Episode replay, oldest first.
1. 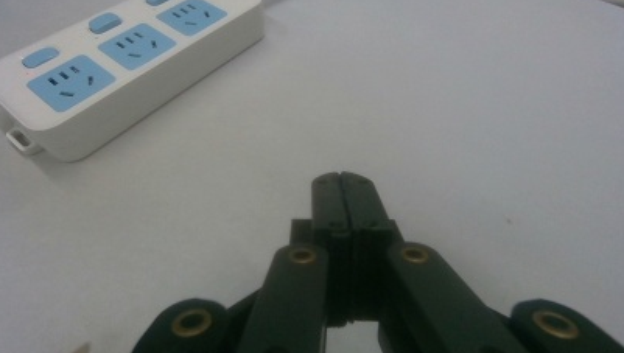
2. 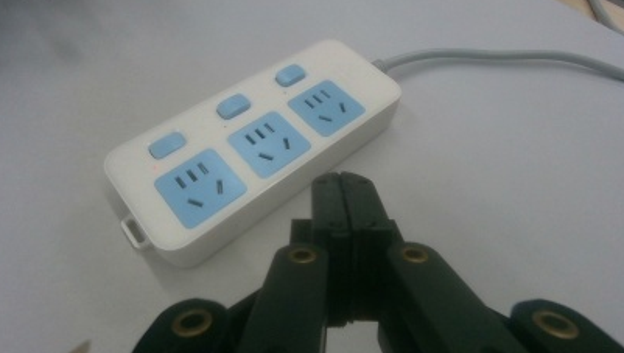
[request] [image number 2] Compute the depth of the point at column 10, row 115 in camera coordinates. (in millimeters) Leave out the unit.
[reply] 211
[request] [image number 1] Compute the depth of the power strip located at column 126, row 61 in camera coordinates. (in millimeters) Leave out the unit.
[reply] 191
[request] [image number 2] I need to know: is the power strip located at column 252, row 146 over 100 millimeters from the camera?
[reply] Yes.
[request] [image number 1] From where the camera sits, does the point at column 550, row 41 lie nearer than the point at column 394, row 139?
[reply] No.
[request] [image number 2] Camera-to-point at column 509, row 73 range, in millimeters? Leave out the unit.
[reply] 265
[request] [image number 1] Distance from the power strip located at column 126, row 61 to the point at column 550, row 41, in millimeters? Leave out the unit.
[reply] 312
